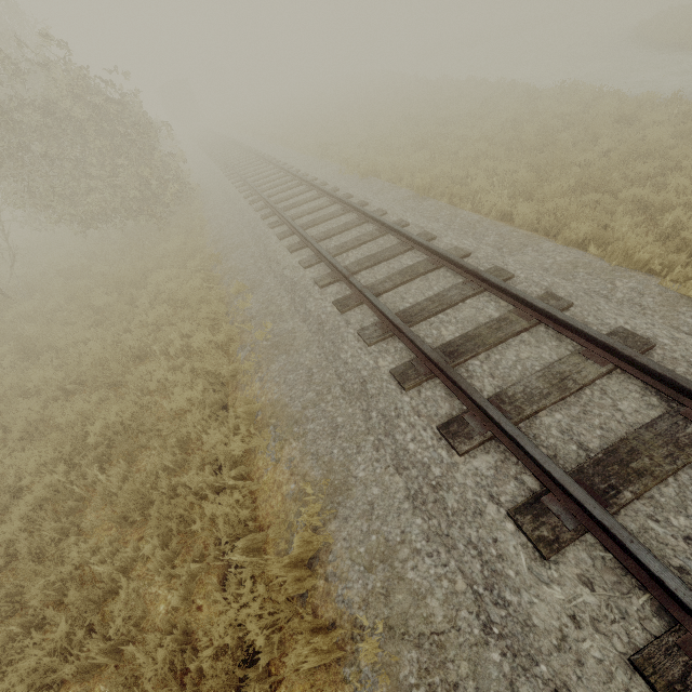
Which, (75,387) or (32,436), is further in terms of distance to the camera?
(75,387)

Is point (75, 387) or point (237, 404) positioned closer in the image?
point (237, 404)

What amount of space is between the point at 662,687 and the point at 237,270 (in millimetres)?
8492

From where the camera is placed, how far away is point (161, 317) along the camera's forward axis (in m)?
7.52

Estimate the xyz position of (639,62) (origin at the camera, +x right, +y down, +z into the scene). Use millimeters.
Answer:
(14742, -14253, 17375)

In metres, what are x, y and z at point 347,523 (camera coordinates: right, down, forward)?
(0.02, 1.66, 3.24)

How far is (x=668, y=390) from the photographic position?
10.6 feet

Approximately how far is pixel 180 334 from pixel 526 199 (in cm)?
847

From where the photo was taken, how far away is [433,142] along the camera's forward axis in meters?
12.1

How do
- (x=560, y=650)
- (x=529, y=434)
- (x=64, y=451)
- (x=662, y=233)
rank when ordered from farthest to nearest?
(x=662, y=233) > (x=64, y=451) > (x=529, y=434) > (x=560, y=650)

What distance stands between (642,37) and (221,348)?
32.5 meters

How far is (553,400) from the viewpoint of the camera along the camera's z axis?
3463 mm

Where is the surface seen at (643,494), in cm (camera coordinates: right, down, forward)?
(235, 117, 272)

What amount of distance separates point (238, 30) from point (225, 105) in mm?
15860

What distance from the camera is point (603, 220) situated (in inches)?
257

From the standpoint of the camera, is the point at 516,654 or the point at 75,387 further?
the point at 75,387

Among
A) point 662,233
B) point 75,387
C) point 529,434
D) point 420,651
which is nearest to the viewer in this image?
point 420,651

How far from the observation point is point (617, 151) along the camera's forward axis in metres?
8.11

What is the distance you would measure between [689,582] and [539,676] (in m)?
1.18

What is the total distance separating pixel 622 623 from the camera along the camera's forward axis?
2.23m

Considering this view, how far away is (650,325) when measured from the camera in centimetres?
399
